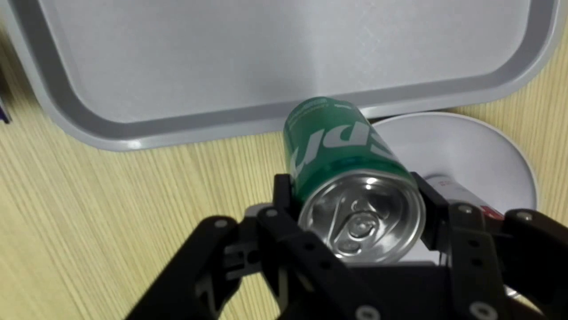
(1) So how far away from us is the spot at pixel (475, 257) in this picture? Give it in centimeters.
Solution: 8.7 cm
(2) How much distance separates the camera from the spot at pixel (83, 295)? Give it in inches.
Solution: 13.6 in
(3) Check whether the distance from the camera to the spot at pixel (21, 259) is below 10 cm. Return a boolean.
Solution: false
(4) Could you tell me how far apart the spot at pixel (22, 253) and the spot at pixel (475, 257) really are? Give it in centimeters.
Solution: 39.5 cm
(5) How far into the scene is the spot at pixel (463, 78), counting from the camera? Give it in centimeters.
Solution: 28.0 cm
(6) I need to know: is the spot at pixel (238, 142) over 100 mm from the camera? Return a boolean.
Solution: true
